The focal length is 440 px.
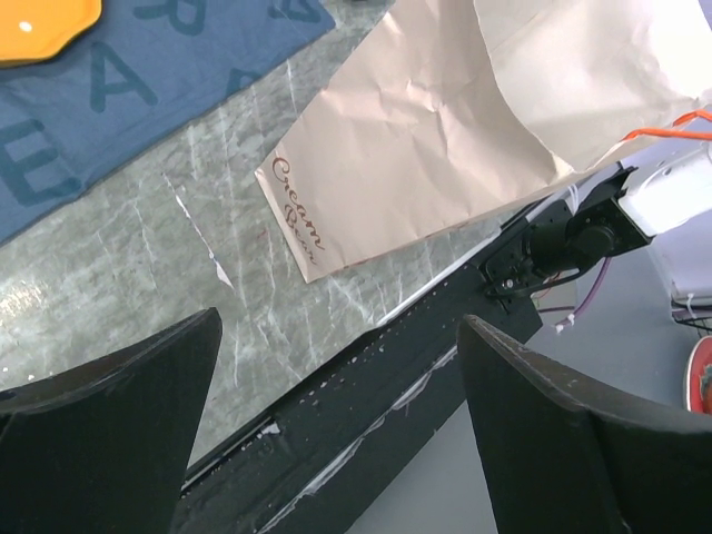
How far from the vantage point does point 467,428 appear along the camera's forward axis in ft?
1.525

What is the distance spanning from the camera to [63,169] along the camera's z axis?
1.041 ft

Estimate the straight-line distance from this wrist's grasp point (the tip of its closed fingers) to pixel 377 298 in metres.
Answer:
0.292

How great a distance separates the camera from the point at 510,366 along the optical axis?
0.324 feet

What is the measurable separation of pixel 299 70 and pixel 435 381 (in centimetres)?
34.7

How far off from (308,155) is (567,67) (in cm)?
22.4

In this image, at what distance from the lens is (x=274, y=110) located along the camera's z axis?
0.417 m

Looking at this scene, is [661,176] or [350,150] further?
[661,176]

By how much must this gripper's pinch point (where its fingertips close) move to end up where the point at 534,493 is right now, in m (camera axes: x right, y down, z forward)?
(0.041, 0.027, -0.064)

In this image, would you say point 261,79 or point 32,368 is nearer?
point 32,368

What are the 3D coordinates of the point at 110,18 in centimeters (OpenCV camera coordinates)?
(-20.0, -20.6, 35.2)

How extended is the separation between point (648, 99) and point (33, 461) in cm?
38.9

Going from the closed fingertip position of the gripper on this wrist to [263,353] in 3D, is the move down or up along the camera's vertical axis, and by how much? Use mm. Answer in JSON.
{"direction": "down", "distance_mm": 54}

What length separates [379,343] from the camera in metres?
0.431

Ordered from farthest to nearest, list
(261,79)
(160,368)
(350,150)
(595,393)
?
(261,79) > (350,150) > (160,368) > (595,393)

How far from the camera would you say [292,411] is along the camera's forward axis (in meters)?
0.376

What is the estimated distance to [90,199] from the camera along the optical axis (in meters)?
0.327

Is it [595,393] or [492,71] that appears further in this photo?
[492,71]

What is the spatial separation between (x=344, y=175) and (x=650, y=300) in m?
0.637

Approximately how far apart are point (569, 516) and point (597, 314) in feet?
2.056

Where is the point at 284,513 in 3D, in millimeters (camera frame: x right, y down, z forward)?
(-58, 200, 355)

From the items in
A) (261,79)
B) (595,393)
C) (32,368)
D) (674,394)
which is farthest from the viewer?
(674,394)

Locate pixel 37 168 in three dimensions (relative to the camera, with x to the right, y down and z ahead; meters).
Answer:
(-0.228, -0.073, 0.310)

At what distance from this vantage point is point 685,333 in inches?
28.54

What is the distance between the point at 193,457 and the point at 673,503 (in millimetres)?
344

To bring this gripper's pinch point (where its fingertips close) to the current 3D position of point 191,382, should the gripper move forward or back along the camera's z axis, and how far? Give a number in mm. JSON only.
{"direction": "back", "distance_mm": 25}

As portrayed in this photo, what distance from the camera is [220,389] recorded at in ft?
1.153
